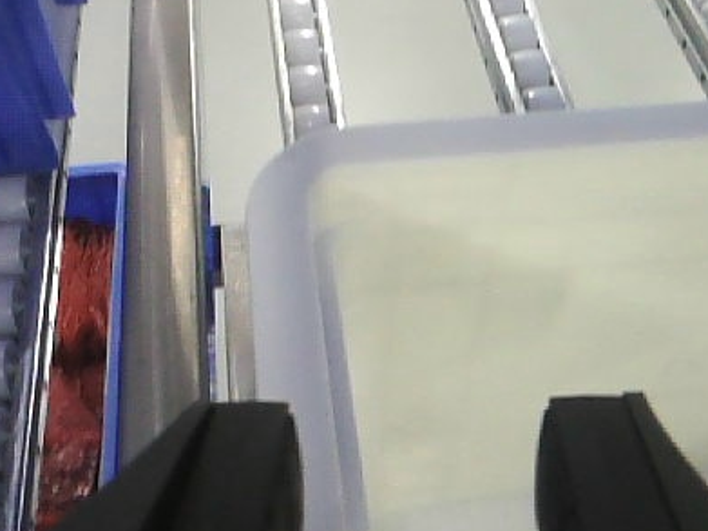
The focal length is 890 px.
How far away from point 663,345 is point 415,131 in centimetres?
12.1

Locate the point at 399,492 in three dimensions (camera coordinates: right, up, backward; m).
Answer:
(0.018, -0.088, -0.353)

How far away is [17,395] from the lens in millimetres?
453

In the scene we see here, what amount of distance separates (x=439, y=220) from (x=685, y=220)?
72mm

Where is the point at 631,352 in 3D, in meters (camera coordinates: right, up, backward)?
(0.088, -0.028, -0.281)

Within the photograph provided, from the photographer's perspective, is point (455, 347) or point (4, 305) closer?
point (455, 347)

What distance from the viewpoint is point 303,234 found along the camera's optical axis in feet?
0.700

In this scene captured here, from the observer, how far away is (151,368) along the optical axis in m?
0.396

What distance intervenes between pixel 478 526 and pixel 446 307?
0.162 m

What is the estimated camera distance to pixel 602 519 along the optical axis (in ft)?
0.287

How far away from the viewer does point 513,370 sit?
0.278 metres

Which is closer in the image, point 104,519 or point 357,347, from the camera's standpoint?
point 104,519

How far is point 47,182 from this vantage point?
0.523m

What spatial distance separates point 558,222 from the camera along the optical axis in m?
0.235

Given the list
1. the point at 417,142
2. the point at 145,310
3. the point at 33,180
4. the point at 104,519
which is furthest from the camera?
the point at 33,180

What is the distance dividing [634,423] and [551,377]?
7.37 inches

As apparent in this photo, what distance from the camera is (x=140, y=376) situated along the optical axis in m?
0.396

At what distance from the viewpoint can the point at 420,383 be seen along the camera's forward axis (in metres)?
0.276

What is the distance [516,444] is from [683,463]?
0.786ft

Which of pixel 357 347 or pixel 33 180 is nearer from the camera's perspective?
pixel 357 347

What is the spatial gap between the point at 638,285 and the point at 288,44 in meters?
0.359

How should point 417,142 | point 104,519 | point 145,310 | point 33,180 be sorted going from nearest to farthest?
point 104,519 → point 417,142 → point 145,310 → point 33,180

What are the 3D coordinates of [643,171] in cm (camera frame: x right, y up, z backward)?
(7.5, 2.4, -22.7)
